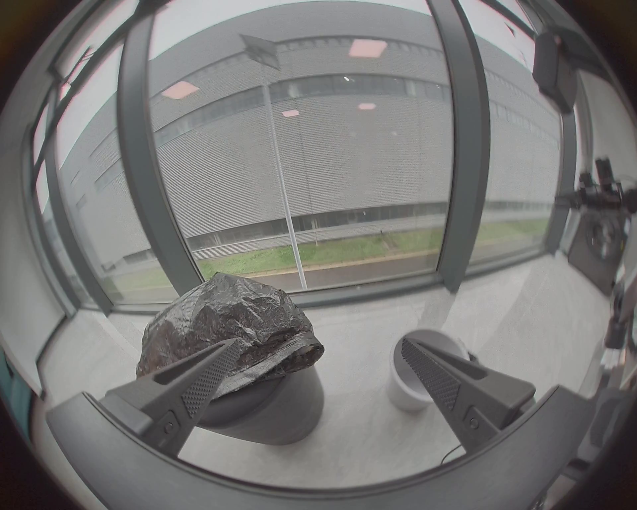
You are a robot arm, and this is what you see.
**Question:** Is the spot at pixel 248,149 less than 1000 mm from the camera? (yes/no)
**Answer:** yes

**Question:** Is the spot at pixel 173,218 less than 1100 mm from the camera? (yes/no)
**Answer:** yes

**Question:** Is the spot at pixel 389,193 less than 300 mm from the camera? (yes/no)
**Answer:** no

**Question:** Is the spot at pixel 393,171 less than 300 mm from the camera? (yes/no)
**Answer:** no

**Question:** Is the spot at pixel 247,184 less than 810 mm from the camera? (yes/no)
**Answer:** yes

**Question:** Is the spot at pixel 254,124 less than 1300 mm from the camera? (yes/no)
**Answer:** yes

